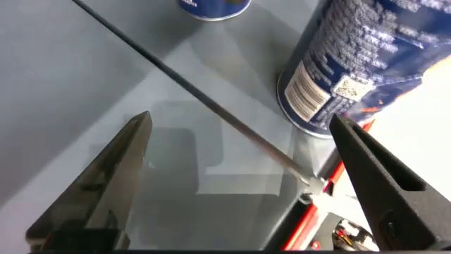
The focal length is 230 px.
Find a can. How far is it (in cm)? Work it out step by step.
Location: (207, 10)
Opposite edges: (184, 10), (244, 10)
Span in the image = 244 − 184 = 60 px
Actual span ≈ 4.9 cm
Depth = focal length × actual span / span in the image = 230 × 4.9 / 60 = 18.8 cm
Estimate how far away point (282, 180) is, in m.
0.143
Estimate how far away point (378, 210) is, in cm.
9.0
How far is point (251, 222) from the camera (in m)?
0.135
